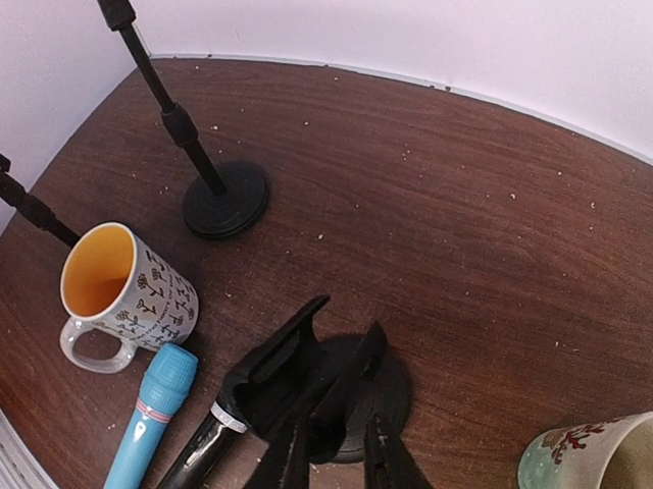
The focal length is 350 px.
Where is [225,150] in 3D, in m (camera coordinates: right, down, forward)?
(-0.143, -0.125, 0.444)

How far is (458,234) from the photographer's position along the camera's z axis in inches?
13.60

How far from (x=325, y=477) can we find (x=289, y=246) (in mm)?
231

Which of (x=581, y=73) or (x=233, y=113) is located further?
(x=233, y=113)

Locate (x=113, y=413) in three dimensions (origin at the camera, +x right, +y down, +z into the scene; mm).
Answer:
(-234, 184, 289)

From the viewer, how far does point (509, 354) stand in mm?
281

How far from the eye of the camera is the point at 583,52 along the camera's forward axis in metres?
0.32

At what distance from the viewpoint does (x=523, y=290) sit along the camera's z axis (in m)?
0.31

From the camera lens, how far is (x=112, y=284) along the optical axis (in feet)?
0.97

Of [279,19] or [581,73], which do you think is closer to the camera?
[581,73]

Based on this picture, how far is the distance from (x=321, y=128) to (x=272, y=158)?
77 millimetres

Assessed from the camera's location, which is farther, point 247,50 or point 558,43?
point 247,50

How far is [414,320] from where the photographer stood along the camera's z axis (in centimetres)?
30.9

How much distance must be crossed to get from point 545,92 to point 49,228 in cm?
65.2

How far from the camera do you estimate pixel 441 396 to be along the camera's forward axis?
0.27m

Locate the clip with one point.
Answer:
[296,372]

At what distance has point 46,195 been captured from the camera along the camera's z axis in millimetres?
471

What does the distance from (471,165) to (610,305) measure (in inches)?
9.09
